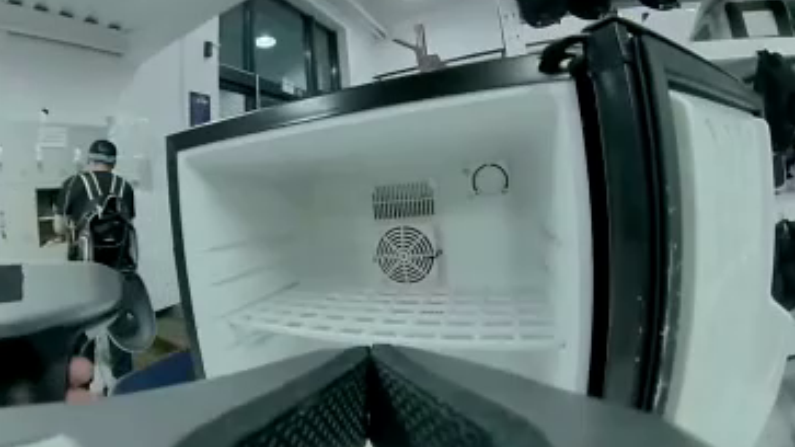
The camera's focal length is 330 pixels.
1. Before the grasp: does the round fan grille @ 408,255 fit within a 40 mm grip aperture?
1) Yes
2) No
2
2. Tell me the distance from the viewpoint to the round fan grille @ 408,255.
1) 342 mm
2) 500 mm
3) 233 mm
2
